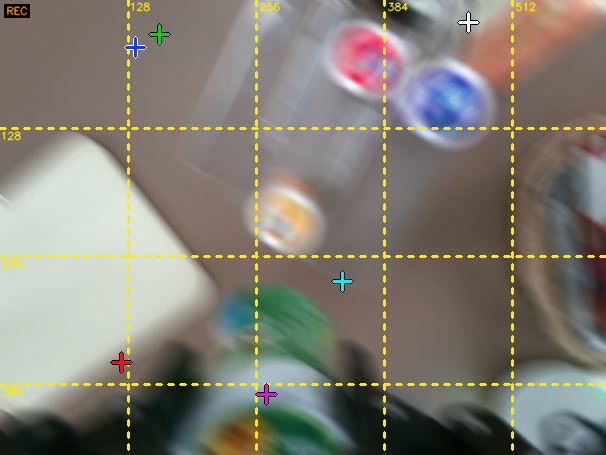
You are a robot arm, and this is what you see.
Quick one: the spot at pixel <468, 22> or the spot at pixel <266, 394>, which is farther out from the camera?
That would be the spot at pixel <468, 22>.
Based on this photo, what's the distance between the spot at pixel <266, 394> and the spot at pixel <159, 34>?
Just about 50.1 cm.
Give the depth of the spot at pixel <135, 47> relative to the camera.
Estimated at 52.1 cm.
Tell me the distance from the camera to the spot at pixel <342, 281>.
59.8 cm.
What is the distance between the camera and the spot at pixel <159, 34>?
Looks like 51.5 cm.
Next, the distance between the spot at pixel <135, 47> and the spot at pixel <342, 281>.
Looks like 39.0 cm.
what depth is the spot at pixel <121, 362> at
It's roughly 64.2 cm from the lens.
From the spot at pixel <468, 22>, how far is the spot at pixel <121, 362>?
Around 60.6 cm.
